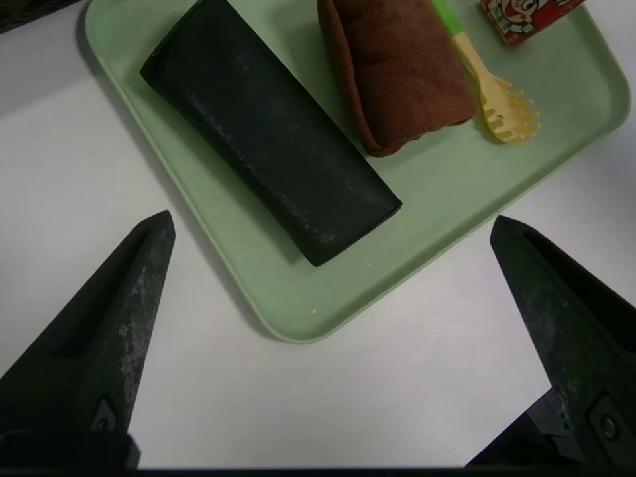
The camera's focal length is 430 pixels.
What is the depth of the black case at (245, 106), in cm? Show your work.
Actual span ≈ 17.2 cm
Edges: (173, 26), (363, 235)
Apparent span = √((363 - 173)² + (235 - 26)²) = 282 px
Distance = focal length × actual span / apparent span = 430 × 17.2 / 282 = 26.2 cm
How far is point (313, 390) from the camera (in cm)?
28.9
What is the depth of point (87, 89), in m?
0.277
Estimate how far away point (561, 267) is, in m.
0.095
